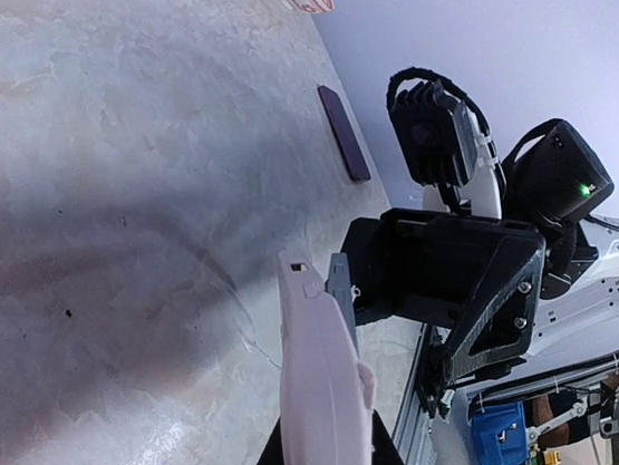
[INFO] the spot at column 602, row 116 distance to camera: 56.5 centimeters
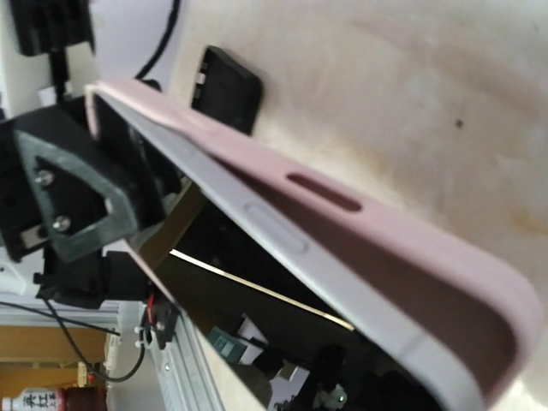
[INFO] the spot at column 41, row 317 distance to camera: 72.0 centimeters
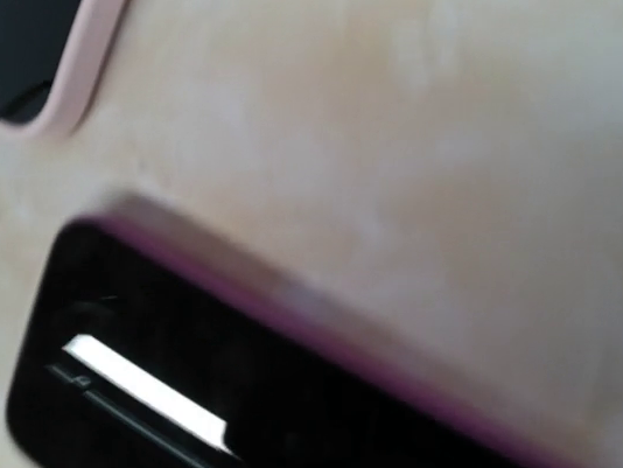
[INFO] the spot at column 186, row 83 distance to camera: 13.5 centimeters
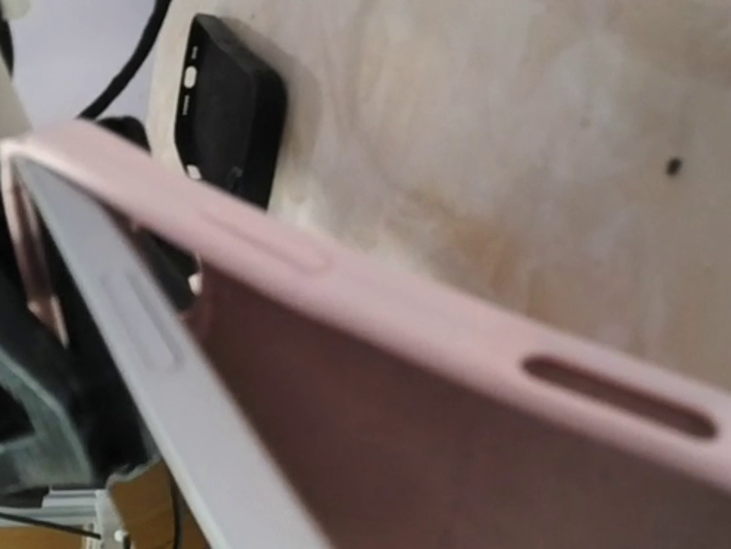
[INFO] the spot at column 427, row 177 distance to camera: 18.1 centimeters
